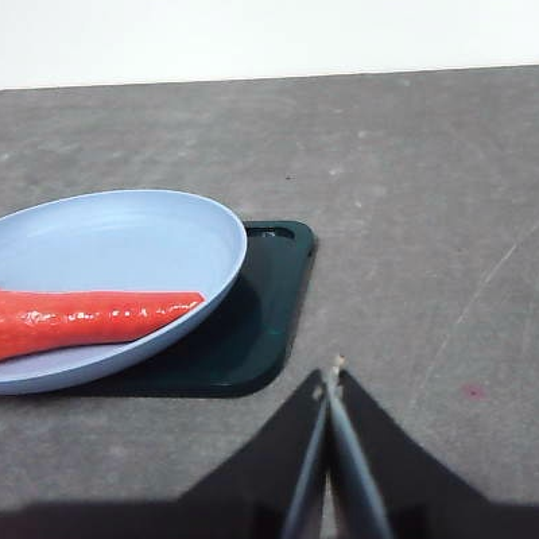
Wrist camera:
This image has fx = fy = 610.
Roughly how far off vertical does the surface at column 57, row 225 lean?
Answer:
52°
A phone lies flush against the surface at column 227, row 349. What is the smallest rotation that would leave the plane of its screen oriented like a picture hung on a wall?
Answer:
89°
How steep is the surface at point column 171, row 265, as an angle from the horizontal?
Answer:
11°
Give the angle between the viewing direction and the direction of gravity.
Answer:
57°
